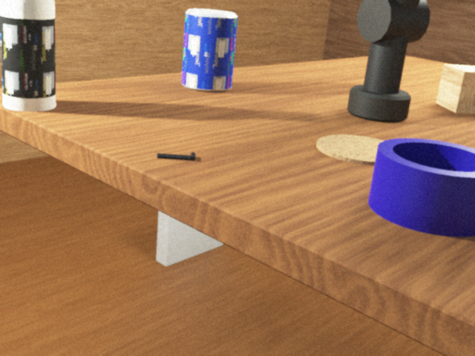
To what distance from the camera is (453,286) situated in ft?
1.261

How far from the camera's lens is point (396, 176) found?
46.5cm

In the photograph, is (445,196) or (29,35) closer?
(445,196)

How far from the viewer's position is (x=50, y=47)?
68.1 cm

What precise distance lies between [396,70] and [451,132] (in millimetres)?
105

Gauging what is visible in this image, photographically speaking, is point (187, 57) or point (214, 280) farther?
point (214, 280)

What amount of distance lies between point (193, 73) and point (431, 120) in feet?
1.103

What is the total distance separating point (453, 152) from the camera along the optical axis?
1.710 feet

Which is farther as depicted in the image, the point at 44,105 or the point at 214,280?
the point at 214,280

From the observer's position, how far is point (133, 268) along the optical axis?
209.9cm

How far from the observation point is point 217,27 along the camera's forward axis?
83.7cm

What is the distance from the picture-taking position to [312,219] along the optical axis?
46.7 centimetres

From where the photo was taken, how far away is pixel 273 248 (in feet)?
1.451

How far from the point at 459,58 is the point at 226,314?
2449 mm

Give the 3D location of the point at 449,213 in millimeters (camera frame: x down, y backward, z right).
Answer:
(26, -452, 158)

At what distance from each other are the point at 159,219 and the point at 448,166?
64.71 inches

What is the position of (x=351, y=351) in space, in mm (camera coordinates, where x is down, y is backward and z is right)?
(501, -1751, 328)
